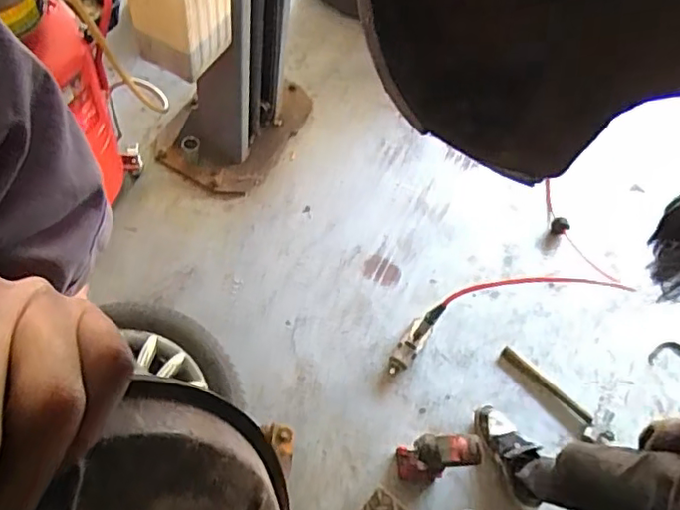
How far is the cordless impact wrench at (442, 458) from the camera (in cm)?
154.3
